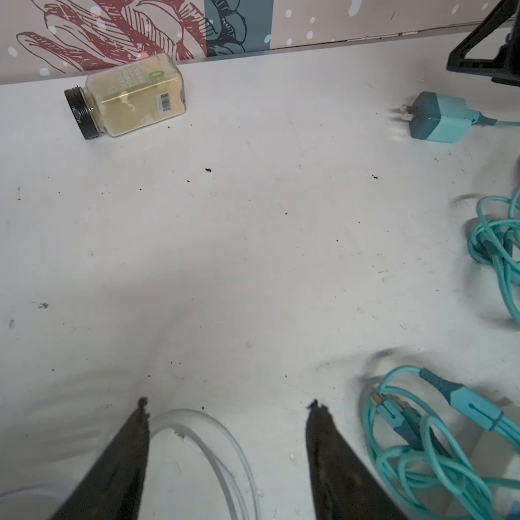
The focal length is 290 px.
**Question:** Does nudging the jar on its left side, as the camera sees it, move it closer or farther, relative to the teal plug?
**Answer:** closer

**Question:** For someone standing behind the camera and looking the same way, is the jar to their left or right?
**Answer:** left

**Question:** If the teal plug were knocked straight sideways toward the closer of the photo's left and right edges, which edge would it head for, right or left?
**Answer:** right

